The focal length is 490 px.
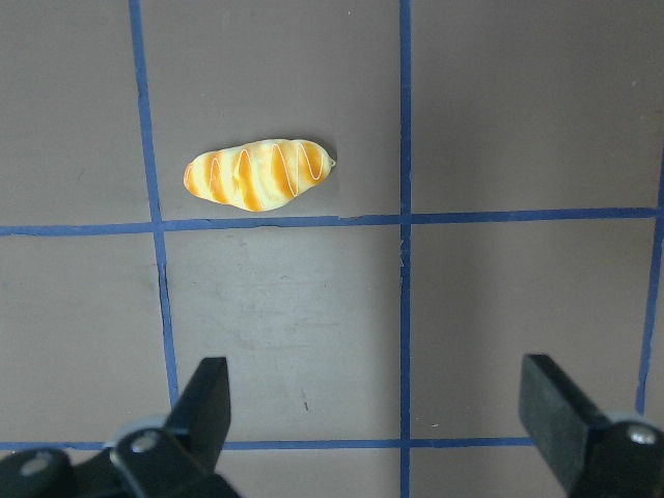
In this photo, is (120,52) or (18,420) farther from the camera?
(18,420)

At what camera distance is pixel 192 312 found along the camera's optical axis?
0.489 meters

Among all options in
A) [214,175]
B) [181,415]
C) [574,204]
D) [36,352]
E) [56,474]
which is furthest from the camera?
[36,352]

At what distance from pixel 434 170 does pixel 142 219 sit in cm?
28.3

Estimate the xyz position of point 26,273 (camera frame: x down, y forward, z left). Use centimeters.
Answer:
(2.6, 48.5, 31.5)

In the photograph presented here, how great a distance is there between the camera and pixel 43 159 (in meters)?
0.460

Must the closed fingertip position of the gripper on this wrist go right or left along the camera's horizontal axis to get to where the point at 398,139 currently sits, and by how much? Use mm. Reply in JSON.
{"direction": "right", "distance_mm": 42}

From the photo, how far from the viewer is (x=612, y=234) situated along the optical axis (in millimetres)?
460

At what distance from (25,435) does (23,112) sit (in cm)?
34.1

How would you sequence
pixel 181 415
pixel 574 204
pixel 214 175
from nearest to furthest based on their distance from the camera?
pixel 181 415
pixel 214 175
pixel 574 204

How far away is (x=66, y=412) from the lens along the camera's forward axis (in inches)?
20.36

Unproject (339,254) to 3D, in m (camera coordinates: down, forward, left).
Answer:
(0.007, 0.473, 0.001)

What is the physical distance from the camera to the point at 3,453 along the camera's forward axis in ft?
1.736

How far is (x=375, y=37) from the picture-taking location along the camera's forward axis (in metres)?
0.429

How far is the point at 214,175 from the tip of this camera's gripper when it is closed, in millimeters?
313

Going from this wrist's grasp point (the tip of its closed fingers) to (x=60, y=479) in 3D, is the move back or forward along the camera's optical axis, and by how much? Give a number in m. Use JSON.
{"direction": "back", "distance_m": 0.070}

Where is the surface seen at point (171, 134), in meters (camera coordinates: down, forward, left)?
(-0.105, 0.452, 0.157)

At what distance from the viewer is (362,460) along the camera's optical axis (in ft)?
1.704

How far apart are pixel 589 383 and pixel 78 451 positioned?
54.7 centimetres

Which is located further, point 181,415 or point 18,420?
point 18,420

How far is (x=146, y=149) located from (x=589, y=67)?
410 mm

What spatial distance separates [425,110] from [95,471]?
0.404m

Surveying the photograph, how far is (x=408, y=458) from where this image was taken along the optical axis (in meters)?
0.518

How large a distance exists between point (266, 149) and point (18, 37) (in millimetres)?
251

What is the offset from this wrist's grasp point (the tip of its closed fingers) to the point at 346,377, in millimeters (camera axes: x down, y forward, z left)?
(95, 341, 6)

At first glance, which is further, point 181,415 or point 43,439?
point 43,439

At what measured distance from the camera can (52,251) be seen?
0.479m
